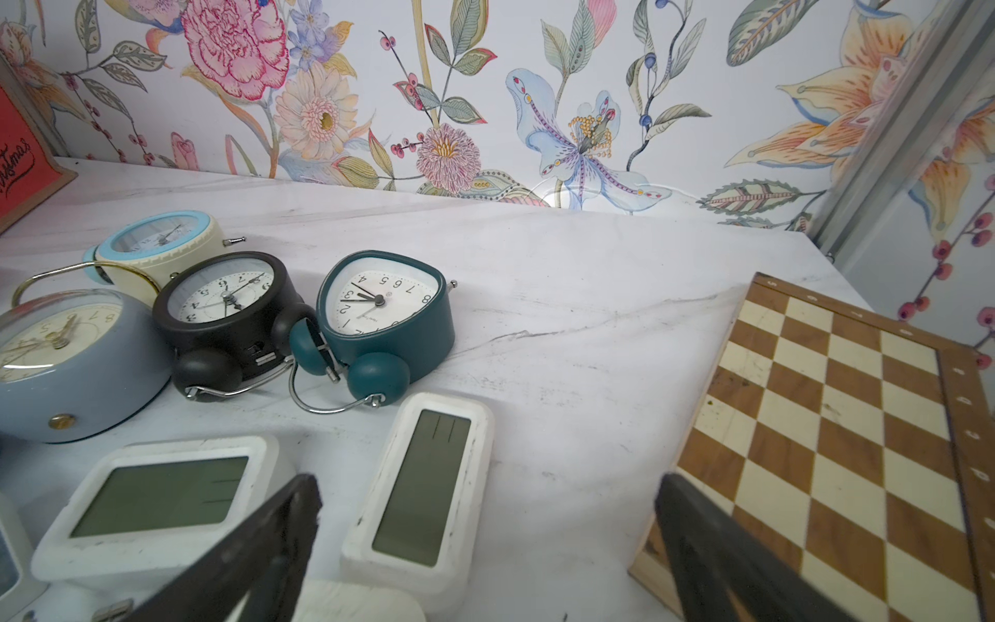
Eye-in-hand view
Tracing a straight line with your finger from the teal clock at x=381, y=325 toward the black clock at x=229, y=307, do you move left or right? left
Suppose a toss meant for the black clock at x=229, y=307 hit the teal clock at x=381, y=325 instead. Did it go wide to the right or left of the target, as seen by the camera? right
